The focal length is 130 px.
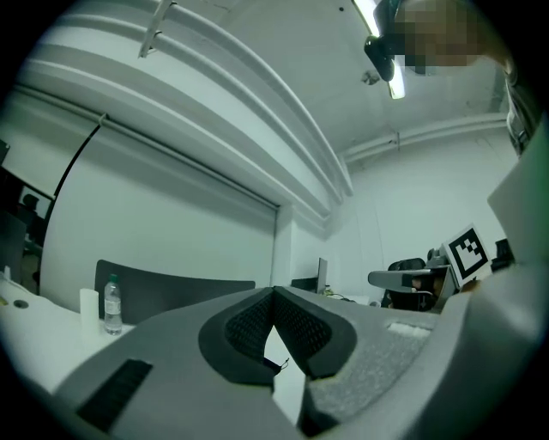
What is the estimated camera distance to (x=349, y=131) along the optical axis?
1.702 metres

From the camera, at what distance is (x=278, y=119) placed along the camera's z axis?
0.776 m

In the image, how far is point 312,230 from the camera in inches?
67.19

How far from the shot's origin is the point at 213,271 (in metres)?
0.832

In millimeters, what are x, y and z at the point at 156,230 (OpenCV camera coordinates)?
(-690, 55, 610)

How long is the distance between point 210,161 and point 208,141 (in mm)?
157

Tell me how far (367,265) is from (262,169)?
181.7 cm

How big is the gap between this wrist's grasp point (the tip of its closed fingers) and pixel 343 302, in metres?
0.054

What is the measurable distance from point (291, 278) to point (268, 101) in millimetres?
2096

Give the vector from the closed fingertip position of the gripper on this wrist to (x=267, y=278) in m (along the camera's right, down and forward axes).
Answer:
(-0.074, 0.504, 1.086)

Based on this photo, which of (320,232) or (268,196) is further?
(320,232)

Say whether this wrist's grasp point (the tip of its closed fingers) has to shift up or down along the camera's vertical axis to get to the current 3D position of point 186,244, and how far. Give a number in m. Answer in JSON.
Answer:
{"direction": "down", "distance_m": 0.094}

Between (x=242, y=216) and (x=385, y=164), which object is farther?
(x=385, y=164)

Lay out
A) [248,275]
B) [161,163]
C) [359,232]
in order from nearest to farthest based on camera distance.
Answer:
[161,163]
[248,275]
[359,232]

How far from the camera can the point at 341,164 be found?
1.720 m

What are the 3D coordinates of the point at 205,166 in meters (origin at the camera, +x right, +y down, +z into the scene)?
(-0.532, -0.429, 0.897)

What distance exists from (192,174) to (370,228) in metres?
2.204

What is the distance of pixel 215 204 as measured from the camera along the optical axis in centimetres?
94.5

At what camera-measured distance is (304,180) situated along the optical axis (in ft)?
4.817

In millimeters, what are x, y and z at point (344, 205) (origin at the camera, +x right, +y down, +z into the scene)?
(1168, -259, 1994)

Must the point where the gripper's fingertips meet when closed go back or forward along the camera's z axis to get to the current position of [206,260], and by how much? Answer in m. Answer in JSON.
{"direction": "forward", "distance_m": 0.701}

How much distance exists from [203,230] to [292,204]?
0.928 m

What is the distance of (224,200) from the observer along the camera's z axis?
1009 millimetres

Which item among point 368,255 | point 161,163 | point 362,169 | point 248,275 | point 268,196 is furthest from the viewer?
point 362,169

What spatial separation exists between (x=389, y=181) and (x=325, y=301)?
7.998 ft

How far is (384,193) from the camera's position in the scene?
1.617 m
